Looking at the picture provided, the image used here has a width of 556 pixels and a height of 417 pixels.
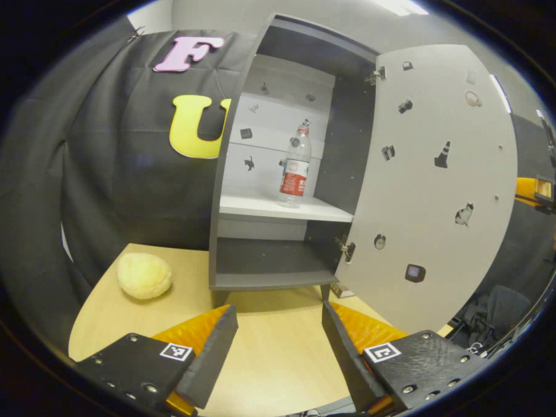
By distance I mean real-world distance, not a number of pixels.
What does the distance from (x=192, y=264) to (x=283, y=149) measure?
604 mm

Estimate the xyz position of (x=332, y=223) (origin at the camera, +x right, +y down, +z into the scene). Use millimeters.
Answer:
(174, 53, 604)

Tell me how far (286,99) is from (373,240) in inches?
24.95

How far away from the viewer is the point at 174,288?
0.508 meters

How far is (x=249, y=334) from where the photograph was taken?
0.395m

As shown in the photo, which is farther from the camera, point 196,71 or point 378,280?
point 196,71

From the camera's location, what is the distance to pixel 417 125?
0.307 metres

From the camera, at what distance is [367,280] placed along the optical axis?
0.404 meters

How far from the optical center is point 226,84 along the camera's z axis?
0.702 m

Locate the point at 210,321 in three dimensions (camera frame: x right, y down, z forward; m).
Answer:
(-0.047, 0.089, 0.109)

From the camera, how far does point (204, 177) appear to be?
0.748m

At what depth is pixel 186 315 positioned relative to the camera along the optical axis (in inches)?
16.04

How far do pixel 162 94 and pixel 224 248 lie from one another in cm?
78.1

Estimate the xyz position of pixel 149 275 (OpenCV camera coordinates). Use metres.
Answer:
(-0.345, 0.201, 0.415)

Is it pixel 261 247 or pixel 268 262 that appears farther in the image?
pixel 261 247

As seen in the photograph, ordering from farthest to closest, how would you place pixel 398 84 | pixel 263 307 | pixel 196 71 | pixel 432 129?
pixel 196 71
pixel 263 307
pixel 398 84
pixel 432 129

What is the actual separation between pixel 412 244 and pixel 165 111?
3.176ft

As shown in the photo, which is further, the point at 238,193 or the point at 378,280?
the point at 238,193

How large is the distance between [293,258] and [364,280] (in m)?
0.256

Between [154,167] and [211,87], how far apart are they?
469mm

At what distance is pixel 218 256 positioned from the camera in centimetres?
54.1

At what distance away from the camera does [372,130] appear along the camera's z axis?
17.95 inches

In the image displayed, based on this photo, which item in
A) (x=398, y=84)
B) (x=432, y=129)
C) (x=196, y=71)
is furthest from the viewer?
(x=196, y=71)
